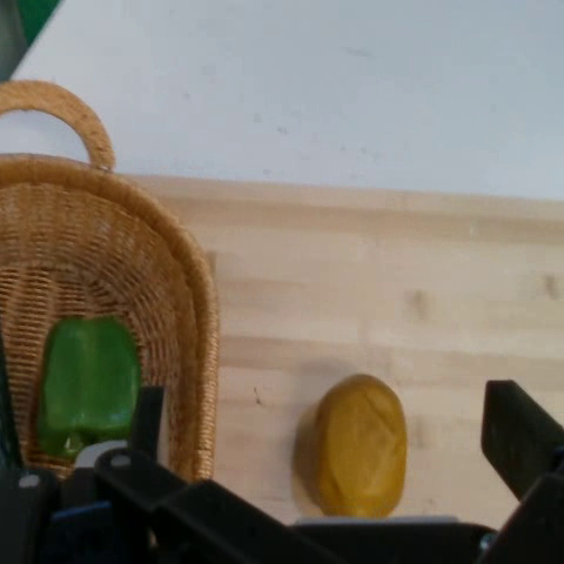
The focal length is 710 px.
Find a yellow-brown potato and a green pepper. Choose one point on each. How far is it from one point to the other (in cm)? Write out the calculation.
Yellow-brown potato: at (358, 445), depth ~ 40.6 cm
Green pepper: at (92, 369), depth ~ 41.4 cm
Gap in the image plane ~ 15.9 cm
Depth gap = 41.4 - 40.6 = 0.8 cm
Total distance = sqrt(gap in the image plane**2 + depth gap**2) = sqrt(15.9**2 + 0.8**2) = 15.9 cm
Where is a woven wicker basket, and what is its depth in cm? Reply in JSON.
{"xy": [76, 241], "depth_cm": 52.0}
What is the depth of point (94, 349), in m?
0.422
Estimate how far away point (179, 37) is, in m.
0.672
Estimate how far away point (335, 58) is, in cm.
65.6
